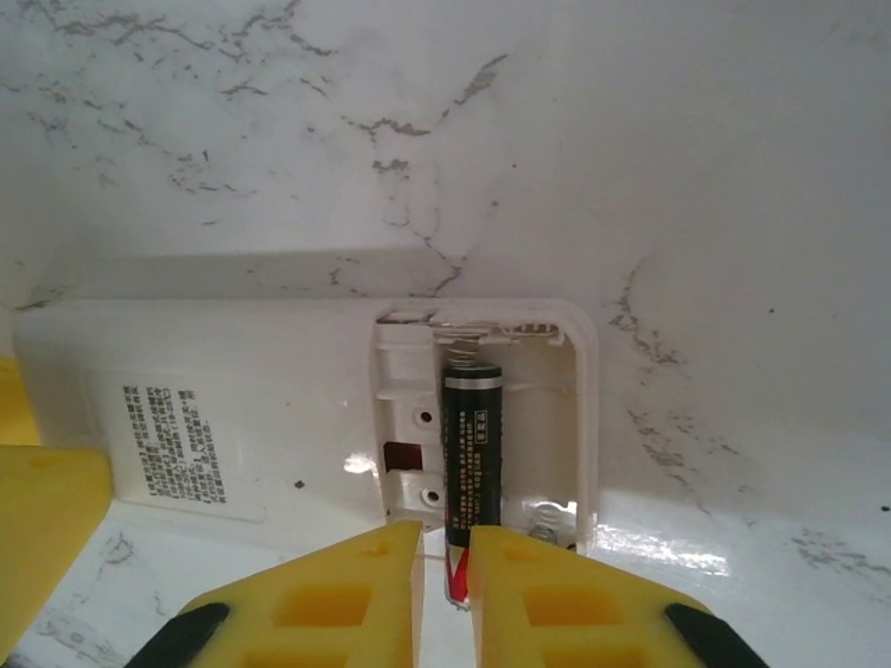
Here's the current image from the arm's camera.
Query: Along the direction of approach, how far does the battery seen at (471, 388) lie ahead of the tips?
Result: 10 mm
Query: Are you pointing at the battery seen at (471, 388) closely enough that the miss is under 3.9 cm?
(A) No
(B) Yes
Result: B
